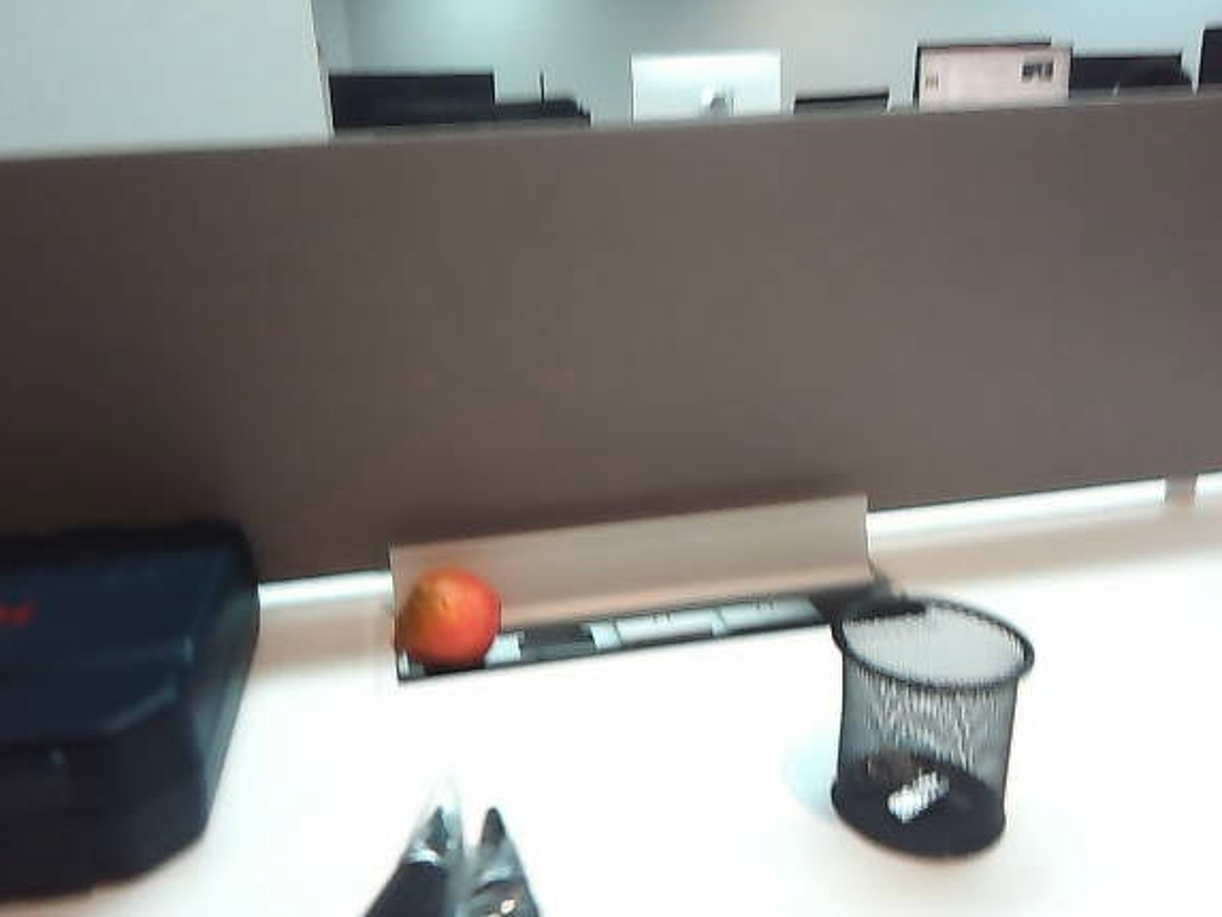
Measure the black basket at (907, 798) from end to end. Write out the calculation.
Real span: about 12.4 cm
Opposite edges: (897, 848), (940, 600)
Apparent span = sqrt((940 - 897)^2 + (848 - 600)^2) = 252 px
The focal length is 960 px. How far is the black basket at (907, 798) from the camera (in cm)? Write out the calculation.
Distance from the camera = focal length * real span / apparent span = 960 * 12.4 / 252 = 47.2 cm
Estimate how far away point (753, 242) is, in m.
0.701
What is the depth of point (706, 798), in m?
0.511
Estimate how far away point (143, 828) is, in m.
0.467
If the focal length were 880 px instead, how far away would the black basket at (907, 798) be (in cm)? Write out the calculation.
Distance from the camera = focal length * real span / apparent span = 880 * 12.4 / 252 = 43.3 cm
